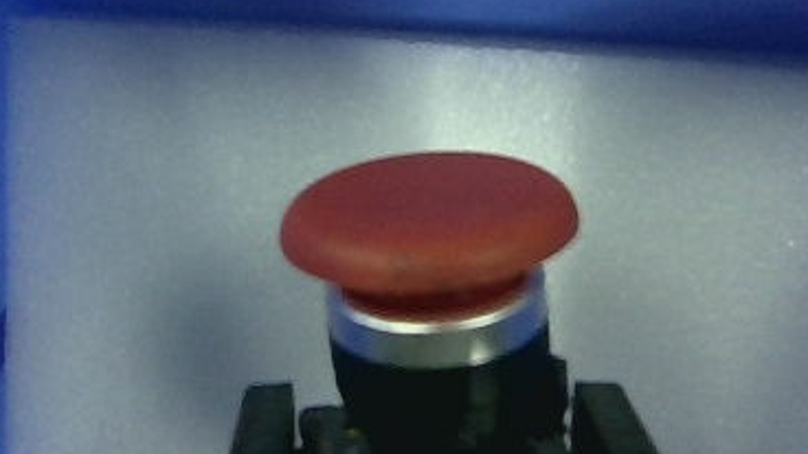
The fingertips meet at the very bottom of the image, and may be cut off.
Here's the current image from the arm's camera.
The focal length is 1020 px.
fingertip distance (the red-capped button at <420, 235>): 1.8 inches
